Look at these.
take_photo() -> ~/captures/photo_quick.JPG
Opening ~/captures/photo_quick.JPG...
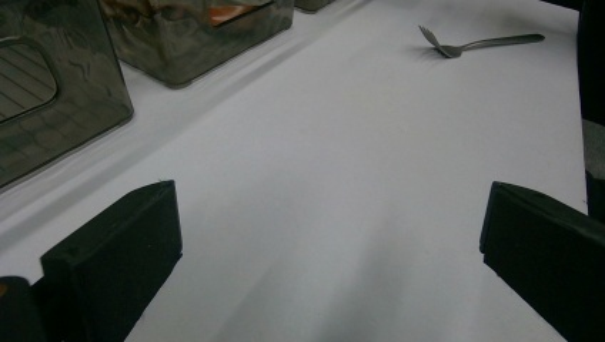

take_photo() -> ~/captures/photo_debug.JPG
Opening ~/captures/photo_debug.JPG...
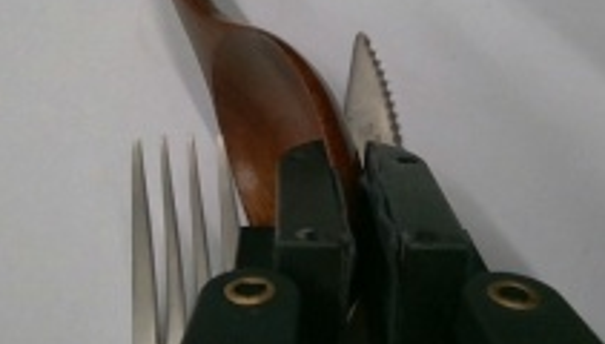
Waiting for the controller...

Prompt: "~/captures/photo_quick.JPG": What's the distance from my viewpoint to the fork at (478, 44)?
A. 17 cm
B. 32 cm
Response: B. 32 cm

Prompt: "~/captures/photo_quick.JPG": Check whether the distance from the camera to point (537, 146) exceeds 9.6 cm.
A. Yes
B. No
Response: A. Yes

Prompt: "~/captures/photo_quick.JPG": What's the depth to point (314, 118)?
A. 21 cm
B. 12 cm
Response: A. 21 cm

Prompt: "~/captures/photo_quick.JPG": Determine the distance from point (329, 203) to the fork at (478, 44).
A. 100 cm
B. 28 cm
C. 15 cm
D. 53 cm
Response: B. 28 cm

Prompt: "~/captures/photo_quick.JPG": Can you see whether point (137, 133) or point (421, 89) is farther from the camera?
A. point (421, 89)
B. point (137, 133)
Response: A. point (421, 89)

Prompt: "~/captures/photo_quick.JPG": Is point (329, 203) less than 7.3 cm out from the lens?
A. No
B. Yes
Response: A. No

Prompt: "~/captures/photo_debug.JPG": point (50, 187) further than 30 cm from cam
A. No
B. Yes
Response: A. No

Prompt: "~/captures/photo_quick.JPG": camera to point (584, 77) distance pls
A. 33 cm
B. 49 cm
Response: A. 33 cm

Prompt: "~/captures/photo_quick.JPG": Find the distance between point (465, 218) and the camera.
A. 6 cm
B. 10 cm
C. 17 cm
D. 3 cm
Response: C. 17 cm

